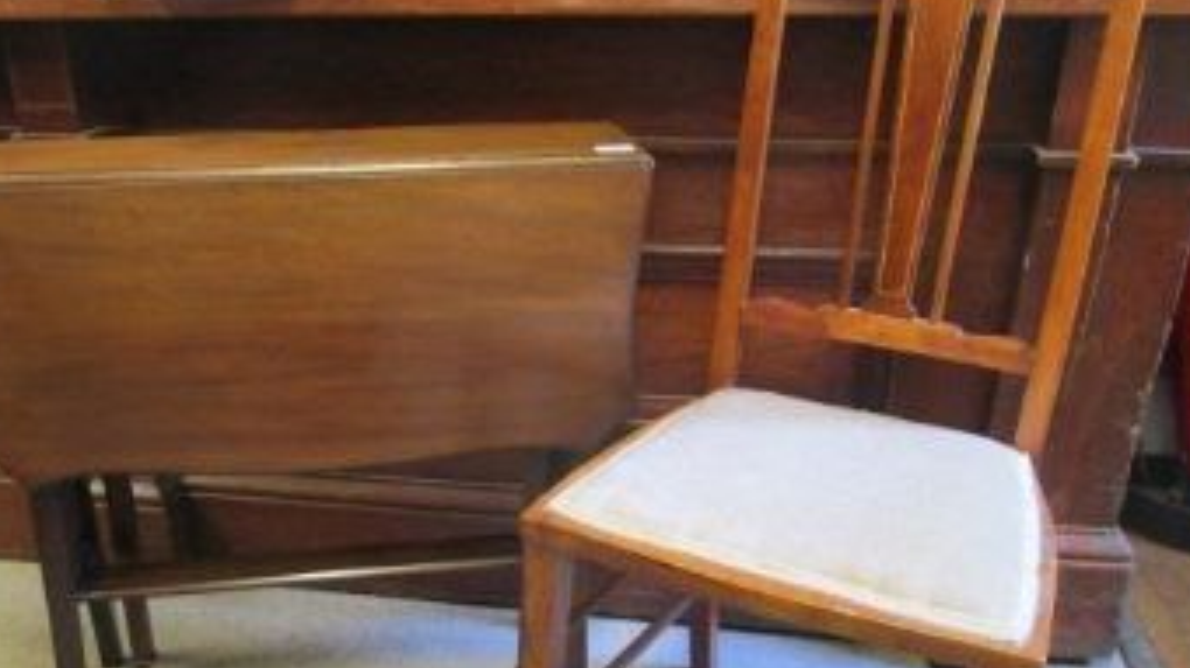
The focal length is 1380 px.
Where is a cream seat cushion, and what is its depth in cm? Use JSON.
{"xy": [831, 508], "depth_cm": 109.0}
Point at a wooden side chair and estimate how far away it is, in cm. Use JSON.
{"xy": [848, 466], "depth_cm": 115.1}
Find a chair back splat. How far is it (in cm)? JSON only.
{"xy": [929, 138], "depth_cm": 121.8}
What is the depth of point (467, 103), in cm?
145.7
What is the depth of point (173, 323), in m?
1.191
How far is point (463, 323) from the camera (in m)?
1.218
